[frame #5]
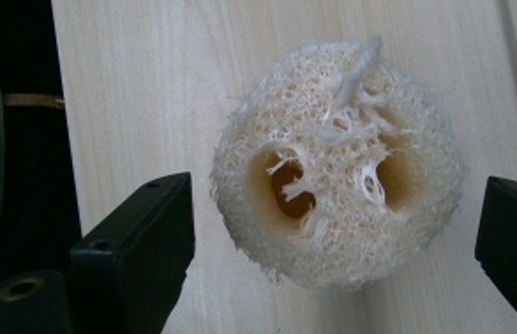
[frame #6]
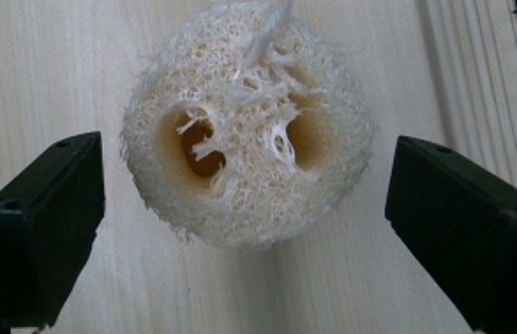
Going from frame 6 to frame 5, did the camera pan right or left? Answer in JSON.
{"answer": "left"}
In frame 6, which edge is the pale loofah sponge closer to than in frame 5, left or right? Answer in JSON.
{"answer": "left"}
